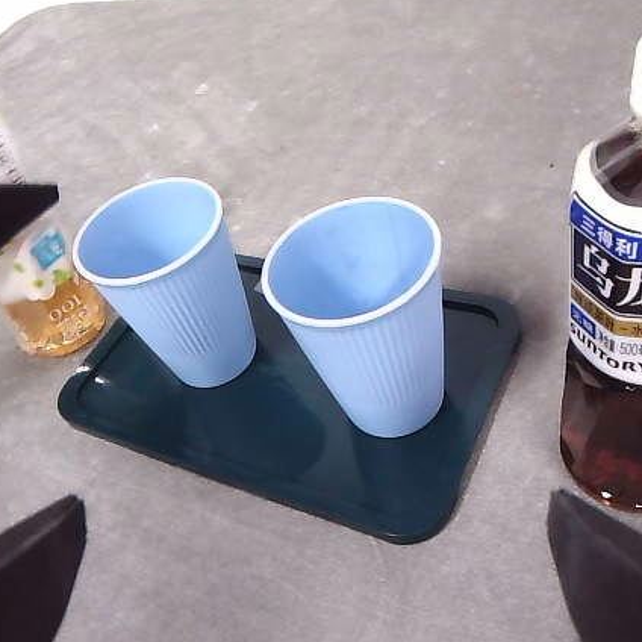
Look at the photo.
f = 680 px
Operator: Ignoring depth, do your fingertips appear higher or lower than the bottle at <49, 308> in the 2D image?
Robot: In the 2D image, the fingertips appear lower than the bottle at <49, 308>.
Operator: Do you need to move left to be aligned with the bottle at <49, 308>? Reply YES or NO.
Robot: YES
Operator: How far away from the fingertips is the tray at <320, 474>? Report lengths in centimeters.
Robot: It measures 23.8 centimeters.
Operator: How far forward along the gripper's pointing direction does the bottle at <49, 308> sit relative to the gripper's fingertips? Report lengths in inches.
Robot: Around 12.6 inches forward.
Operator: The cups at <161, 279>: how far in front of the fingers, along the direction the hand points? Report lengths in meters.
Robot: I'd say 0.225 meters.
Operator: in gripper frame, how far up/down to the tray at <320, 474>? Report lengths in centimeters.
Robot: The TCP, moving up or down in the gripper frame to center on the tray at <320, 474>, needs to go 11.8 centimeters down.
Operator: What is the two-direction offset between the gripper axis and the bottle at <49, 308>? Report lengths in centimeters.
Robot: Shift 17.4 centimeters to the left and 6.3 centimeters down.
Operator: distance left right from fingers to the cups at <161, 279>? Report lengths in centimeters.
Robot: It's 7.8 centimeters to the left.
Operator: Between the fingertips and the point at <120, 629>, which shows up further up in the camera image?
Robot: In the camera image, the fingertips appear further up.
